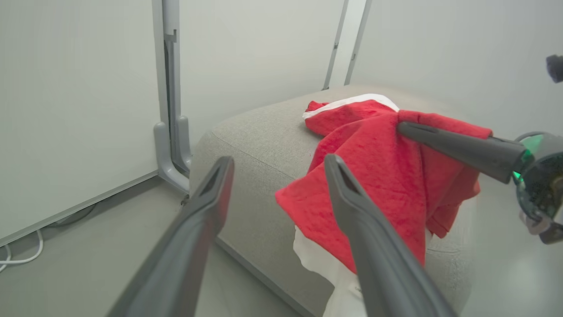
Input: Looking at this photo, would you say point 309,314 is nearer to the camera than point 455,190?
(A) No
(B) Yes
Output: A
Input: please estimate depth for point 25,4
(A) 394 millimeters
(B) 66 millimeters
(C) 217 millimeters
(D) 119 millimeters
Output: A
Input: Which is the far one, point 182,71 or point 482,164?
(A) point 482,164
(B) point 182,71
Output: B
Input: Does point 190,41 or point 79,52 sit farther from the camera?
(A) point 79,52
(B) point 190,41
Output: B
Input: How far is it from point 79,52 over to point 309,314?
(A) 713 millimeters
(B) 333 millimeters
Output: A
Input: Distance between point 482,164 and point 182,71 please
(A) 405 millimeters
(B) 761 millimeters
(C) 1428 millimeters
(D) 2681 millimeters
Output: B
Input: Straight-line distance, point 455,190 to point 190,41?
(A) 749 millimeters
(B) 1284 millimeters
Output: A
